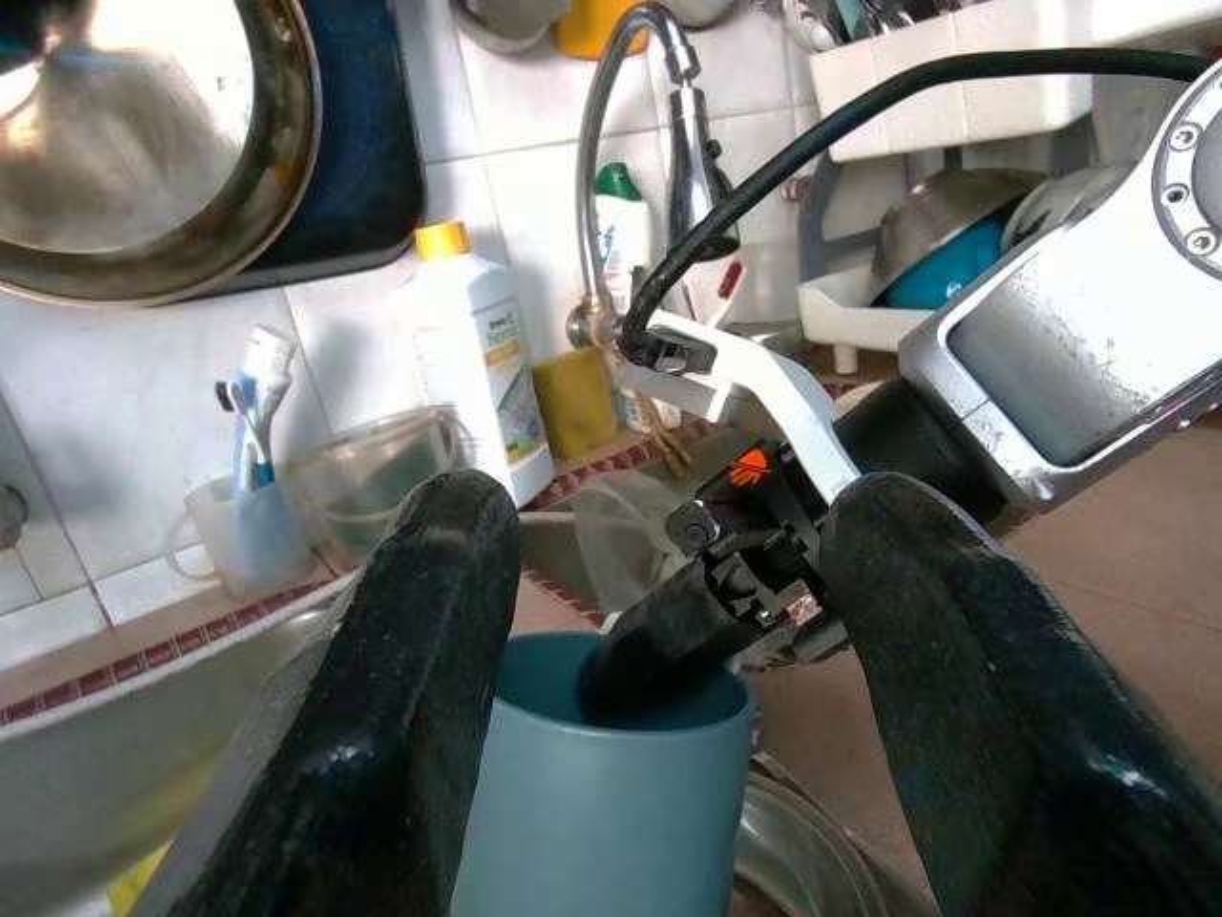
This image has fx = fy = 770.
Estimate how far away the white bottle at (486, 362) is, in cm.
60.6
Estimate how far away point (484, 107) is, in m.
0.65
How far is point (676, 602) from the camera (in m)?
0.23
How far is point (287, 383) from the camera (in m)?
0.52
